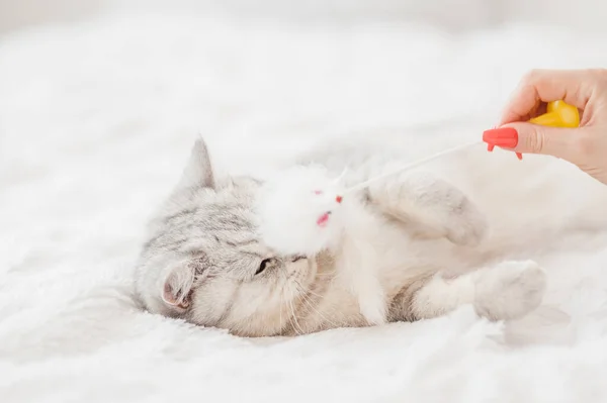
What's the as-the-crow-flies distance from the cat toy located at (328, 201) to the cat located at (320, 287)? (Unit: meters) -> 0.071 m
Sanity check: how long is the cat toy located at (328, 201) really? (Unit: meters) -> 0.200 m
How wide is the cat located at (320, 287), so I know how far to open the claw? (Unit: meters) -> 0.115 m
